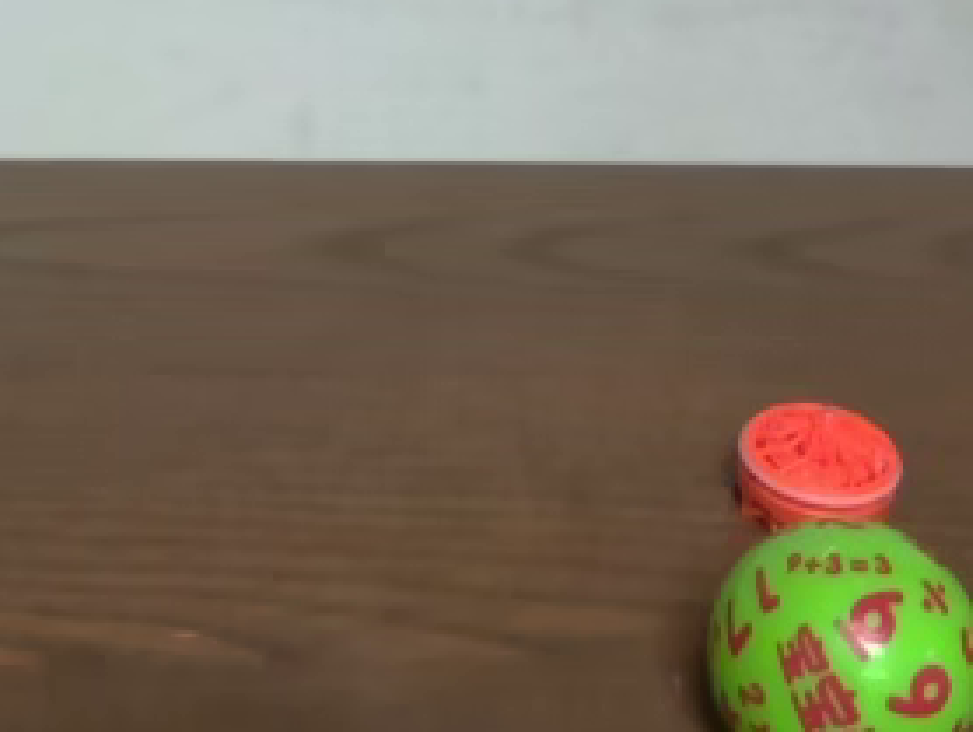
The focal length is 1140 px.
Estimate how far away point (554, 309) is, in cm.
49.0
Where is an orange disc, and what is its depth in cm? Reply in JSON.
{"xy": [820, 457], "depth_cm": 36.7}
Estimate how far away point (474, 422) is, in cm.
41.9
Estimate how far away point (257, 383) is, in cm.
43.8
